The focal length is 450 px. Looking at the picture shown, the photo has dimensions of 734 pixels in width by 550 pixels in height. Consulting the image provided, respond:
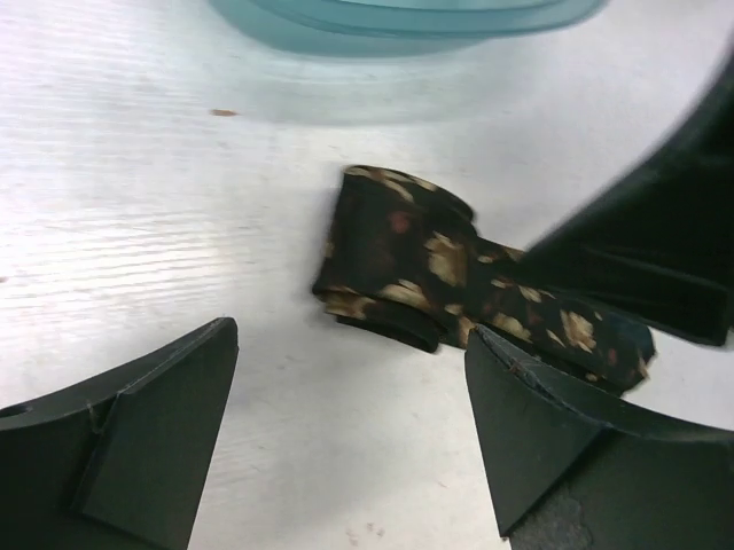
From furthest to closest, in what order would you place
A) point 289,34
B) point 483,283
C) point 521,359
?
point 483,283 > point 289,34 > point 521,359

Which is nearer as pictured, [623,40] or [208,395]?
[208,395]

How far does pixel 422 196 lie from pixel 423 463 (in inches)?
5.98

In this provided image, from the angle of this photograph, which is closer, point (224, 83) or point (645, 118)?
point (224, 83)

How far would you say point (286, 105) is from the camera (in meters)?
0.24

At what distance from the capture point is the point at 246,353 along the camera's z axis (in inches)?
8.78

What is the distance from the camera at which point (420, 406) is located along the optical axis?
0.26m

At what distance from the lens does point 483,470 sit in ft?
0.90

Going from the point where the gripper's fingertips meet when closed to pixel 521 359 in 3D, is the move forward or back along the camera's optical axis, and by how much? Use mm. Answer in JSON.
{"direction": "back", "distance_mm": 41}

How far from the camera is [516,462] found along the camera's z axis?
0.10 meters

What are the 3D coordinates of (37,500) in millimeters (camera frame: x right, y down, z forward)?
(-45, 31, 62)

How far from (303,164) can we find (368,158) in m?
0.04

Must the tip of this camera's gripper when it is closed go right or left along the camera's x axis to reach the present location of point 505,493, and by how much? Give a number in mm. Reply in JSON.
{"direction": "right", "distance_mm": 38}

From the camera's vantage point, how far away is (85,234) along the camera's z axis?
0.20 metres

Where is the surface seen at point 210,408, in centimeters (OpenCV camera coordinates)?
(-4.3, 3.6, 12.5)

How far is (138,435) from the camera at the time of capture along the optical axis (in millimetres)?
87

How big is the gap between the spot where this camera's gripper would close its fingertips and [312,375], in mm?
95

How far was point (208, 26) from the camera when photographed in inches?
8.94

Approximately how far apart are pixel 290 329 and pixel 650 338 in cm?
27.5

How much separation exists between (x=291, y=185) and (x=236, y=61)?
6.9cm

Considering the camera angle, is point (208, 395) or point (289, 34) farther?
point (289, 34)

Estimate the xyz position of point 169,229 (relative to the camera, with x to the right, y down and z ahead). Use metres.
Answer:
(-0.093, -0.024, 0.213)

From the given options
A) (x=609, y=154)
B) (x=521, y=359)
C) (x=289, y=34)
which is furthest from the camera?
(x=609, y=154)

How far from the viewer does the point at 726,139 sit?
0.13 metres

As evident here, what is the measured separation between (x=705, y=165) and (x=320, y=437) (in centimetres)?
19.9

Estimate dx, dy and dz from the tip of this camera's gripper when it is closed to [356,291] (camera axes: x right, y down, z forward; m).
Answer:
(0.001, -0.012, 0.047)

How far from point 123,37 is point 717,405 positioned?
1.618ft
